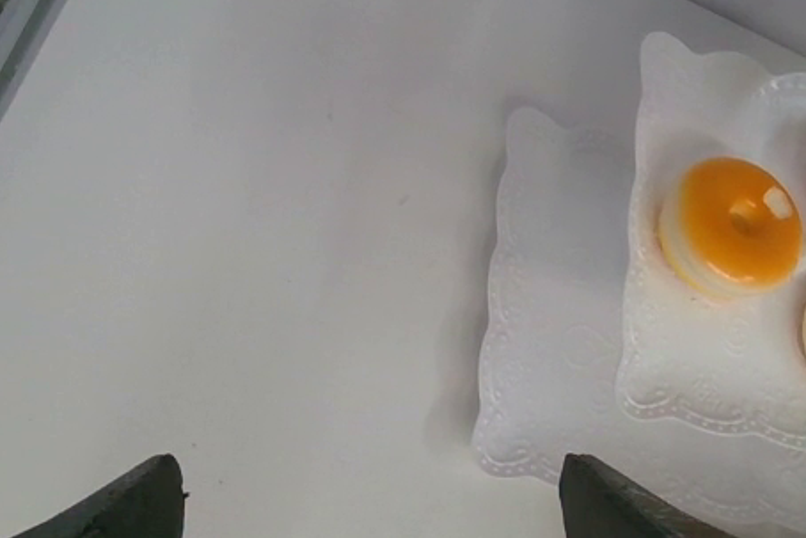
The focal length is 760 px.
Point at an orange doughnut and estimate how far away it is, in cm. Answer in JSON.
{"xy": [728, 217], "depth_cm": 34.6}
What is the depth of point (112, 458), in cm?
41.9
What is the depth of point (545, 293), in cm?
49.2
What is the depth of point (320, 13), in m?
0.51
